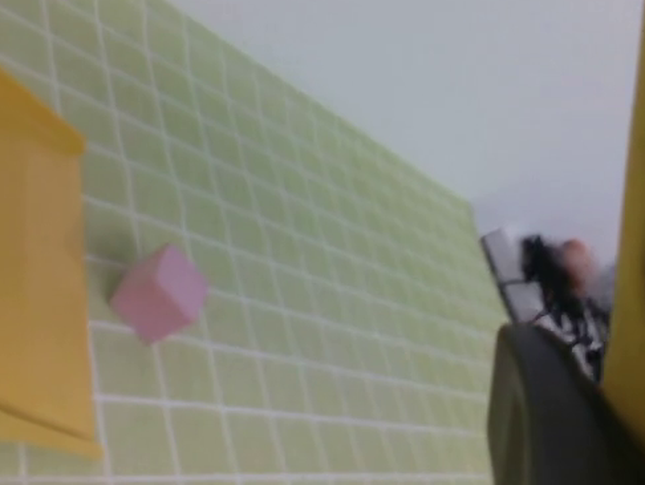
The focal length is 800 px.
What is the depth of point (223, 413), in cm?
46.9
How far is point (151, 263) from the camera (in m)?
0.439
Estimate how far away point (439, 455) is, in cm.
67.7
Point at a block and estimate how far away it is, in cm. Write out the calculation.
Location: (158, 291)
Opposite edges: (124, 321), (197, 270)
Span in pixels = sqrt((197 - 124)^2 + (321 - 270)^2) = 89 px
Actual span ≈ 4.9 cm
Distance from the camera = focal length * actual span / span in pixels = 800 * 4.9 / 89 = 44.0 cm
